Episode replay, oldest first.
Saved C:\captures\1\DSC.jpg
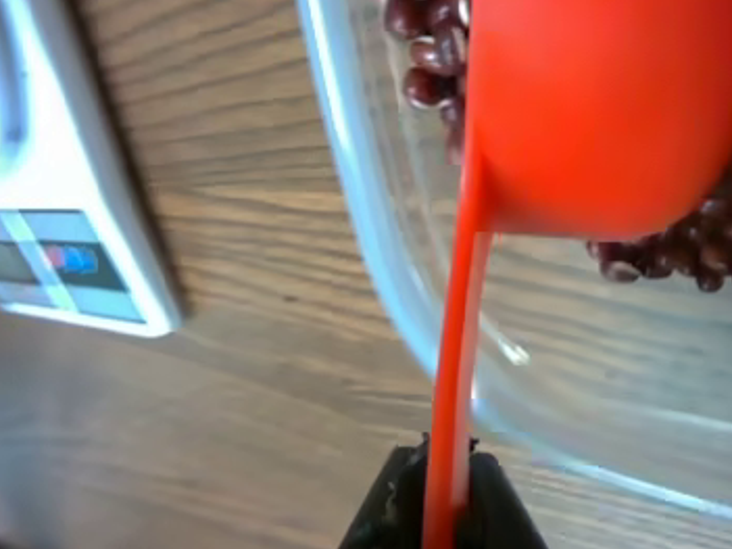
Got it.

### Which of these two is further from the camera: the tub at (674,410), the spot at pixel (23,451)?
The spot at pixel (23,451) is deeper.

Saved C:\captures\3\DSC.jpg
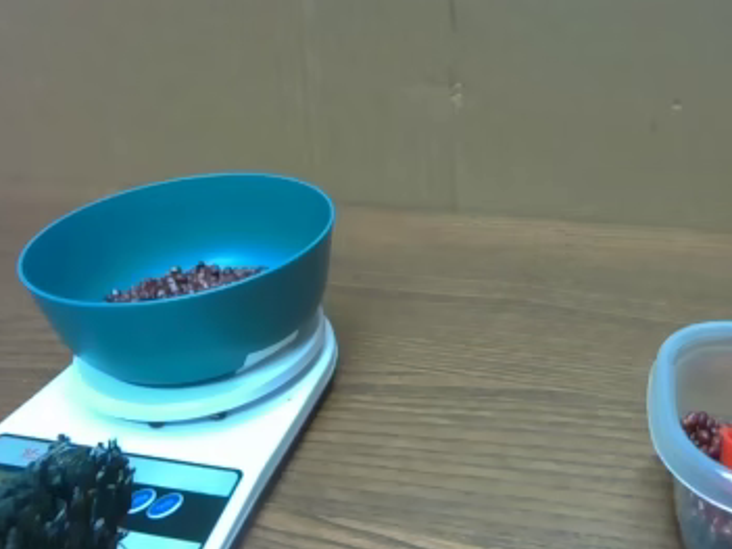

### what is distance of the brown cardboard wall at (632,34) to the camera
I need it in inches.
It's roughly 20.3 inches from the lens.

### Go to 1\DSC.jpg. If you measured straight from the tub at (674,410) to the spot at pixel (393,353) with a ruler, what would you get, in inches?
About 3.7 inches.

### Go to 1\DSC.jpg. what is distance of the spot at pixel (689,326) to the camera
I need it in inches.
Somewhere near 6.2 inches.

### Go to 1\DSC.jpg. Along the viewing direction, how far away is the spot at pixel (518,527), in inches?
2.7 inches from the camera.

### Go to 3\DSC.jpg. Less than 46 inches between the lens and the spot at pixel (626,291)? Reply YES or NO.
YES

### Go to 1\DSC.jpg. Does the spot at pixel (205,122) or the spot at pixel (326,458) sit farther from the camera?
The spot at pixel (326,458) is the farther one.

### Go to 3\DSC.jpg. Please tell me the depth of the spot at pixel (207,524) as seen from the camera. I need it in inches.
The spot at pixel (207,524) sits about 12.4 inches away.

